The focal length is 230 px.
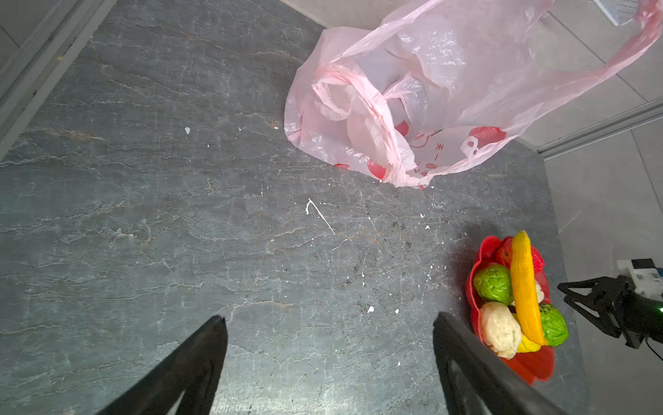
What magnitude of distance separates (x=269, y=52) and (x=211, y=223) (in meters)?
0.31

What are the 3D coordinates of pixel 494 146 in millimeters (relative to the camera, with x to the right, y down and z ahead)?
(238, -70, 337)

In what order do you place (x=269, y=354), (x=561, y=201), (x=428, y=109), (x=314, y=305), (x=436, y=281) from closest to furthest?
(x=269, y=354)
(x=314, y=305)
(x=436, y=281)
(x=428, y=109)
(x=561, y=201)

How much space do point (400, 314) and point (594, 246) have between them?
0.67 metres

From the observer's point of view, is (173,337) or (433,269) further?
(433,269)

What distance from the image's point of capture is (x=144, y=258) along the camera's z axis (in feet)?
0.91

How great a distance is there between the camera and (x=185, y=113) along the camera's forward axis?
1.121 feet

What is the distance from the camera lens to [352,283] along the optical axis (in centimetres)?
37.7

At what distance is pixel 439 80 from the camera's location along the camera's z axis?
16.97 inches

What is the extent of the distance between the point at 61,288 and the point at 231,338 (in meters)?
0.18

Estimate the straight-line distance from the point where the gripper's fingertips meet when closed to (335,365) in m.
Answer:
0.30

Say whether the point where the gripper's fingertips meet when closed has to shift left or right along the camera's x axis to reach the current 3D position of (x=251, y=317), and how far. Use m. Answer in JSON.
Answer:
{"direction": "left", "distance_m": 0.105}

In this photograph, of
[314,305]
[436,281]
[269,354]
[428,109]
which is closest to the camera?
[269,354]

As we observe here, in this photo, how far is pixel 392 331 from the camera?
0.38 meters

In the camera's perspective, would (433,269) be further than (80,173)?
Yes

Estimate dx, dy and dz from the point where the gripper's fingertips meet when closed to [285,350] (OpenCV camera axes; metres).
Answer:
(-0.061, 0.142, 0.219)

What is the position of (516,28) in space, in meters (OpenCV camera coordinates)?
(0.241, -0.206, 0.301)

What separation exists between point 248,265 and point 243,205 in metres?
0.08

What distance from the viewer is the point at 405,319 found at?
0.40m

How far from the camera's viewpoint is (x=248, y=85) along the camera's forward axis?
0.40 m

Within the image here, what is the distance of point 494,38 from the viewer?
1.081 ft

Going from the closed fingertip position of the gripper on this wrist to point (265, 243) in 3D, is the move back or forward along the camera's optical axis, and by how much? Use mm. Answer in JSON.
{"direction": "forward", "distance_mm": 245}

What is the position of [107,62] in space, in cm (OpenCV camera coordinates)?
(-30.8, -17.4, 31.8)

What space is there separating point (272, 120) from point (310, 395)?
387mm

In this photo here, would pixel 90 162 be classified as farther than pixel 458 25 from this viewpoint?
No

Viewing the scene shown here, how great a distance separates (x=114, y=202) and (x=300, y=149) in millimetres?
257

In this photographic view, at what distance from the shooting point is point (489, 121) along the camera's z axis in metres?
0.38
